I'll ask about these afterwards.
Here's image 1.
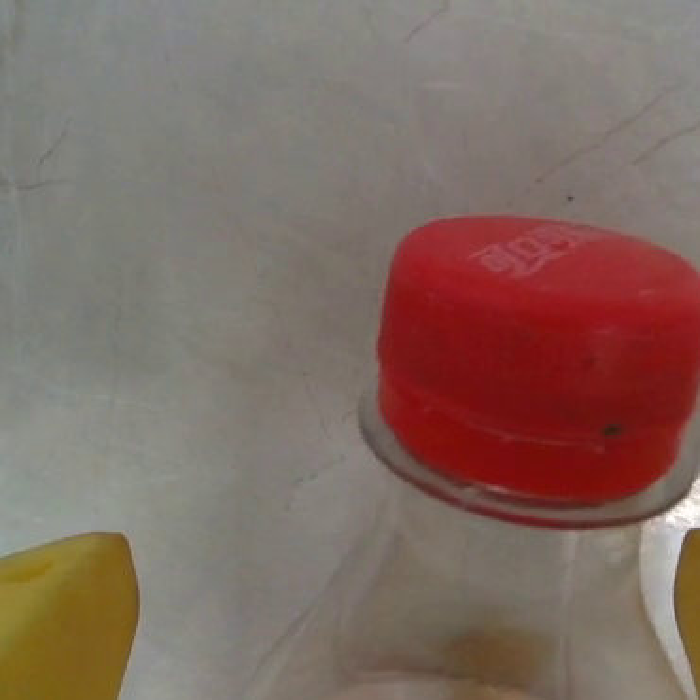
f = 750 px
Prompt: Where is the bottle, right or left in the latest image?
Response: Right.

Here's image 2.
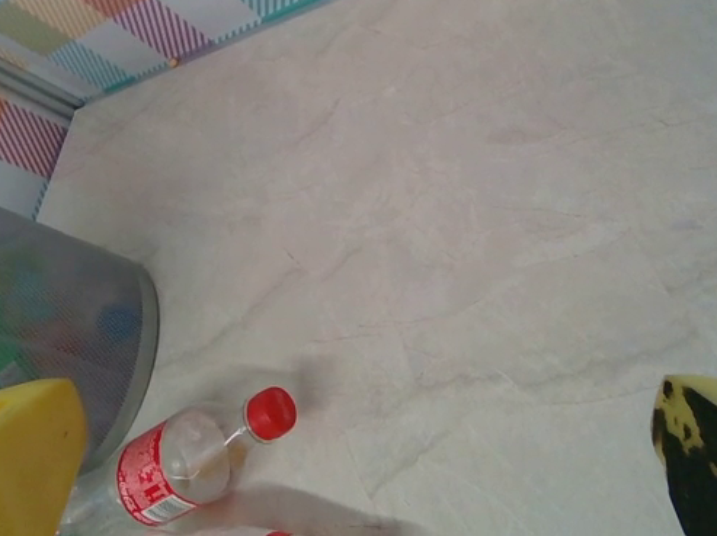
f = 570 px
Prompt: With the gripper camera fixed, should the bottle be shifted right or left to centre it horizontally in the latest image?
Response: Right.

